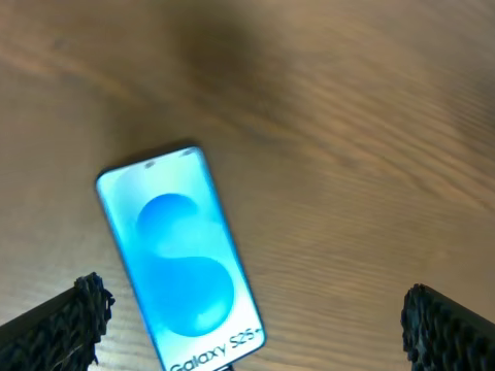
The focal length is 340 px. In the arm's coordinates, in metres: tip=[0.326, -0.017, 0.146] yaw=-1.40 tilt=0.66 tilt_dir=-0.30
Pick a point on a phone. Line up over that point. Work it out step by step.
Phone: at (157, 192)
Spot straight below the gripper: (182, 256)
Offset right in the picture ~ -0.020 m
Offset up in the picture ~ 0.044 m
Picture right, in the arm's axes = (cos(yaw), sin(yaw)) = (cos(-1.40), sin(-1.40)) = (0.170, -0.985)
Picture up, in the arm's axes = (-sin(yaw), cos(yaw)) = (0.985, 0.170)
Move = offset right * picture right + offset up * picture up = -0.020 * (0.170, -0.985) + 0.044 * (0.985, 0.170) = (0.040, 0.027) m
Goal = tip + move = (0.326, -0.017) + (0.040, 0.027) = (0.366, 0.010) m
Distance to move = sqrt(0.040**2 + 0.027**2) = 0.048 m
Lined up already (within 0.02 m)? 0.048 >= 0.02, so no
